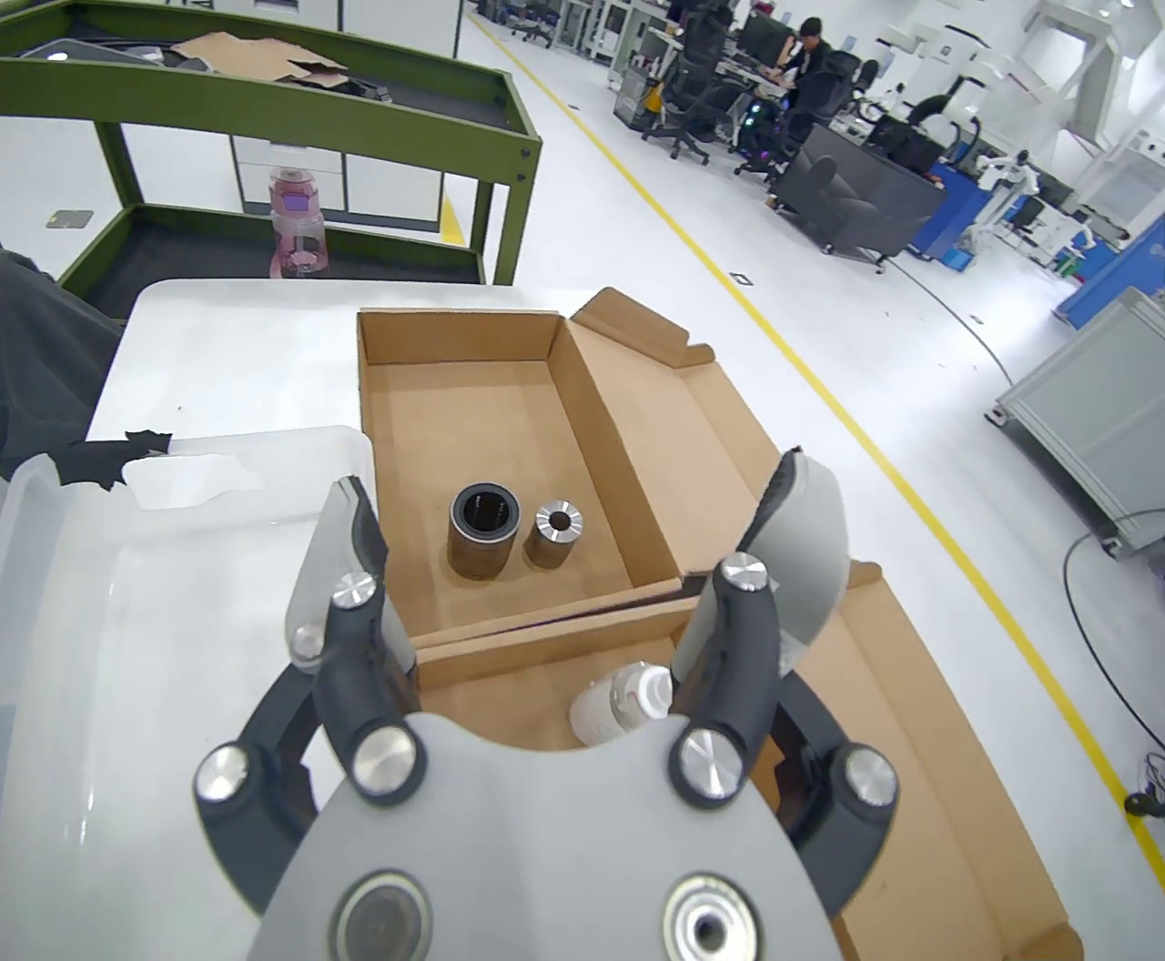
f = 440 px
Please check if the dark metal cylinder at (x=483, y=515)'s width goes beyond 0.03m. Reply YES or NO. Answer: YES
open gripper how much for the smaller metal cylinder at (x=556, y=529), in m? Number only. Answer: 0.036
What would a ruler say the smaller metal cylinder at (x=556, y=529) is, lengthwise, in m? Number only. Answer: 0.061
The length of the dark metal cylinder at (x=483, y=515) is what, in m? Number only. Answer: 0.077
